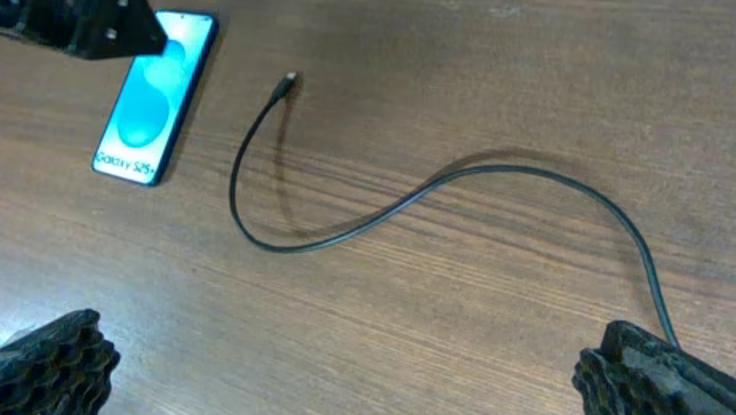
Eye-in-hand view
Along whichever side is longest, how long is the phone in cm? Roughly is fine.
16
